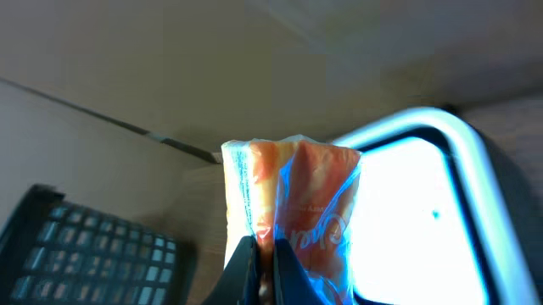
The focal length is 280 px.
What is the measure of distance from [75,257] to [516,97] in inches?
21.48

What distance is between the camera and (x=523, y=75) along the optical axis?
15.0cm

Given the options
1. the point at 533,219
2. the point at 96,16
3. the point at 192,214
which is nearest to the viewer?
the point at 533,219

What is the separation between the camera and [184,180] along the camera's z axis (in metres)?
0.746

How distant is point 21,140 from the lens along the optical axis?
679mm

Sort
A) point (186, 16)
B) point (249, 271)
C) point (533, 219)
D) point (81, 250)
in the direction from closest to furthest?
point (249, 271)
point (533, 219)
point (186, 16)
point (81, 250)

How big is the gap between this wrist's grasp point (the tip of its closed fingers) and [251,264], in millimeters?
21

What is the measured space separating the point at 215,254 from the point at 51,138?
0.593 meters

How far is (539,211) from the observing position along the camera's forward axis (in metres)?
0.140

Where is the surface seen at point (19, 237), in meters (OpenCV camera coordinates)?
(-0.340, 0.118, 0.373)

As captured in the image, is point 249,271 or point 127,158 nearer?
point 249,271

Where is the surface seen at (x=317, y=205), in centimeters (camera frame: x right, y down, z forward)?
(1.7, 1.9, 9.8)

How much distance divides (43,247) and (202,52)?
0.395m

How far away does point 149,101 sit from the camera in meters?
0.339

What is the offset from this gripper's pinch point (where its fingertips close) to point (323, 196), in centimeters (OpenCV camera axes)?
(2.0, -1.9, 0.4)

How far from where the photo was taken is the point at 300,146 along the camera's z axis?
0.096 m

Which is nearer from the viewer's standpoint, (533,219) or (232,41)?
(533,219)

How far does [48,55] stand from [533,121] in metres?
0.411

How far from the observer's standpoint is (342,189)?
101 mm

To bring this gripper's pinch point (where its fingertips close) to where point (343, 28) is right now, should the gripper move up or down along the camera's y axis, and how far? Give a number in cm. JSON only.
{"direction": "up", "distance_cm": 10.3}

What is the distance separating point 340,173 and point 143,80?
25.7 centimetres

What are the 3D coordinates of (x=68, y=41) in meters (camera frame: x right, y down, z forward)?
(-0.182, -0.099, 0.247)

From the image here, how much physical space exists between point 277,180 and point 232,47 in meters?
0.136

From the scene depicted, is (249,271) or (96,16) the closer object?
(249,271)

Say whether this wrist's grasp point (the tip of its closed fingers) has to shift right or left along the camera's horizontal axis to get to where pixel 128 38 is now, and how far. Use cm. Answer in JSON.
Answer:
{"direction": "left", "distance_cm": 11.2}

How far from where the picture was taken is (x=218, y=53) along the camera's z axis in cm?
20.7

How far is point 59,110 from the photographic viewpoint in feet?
2.375
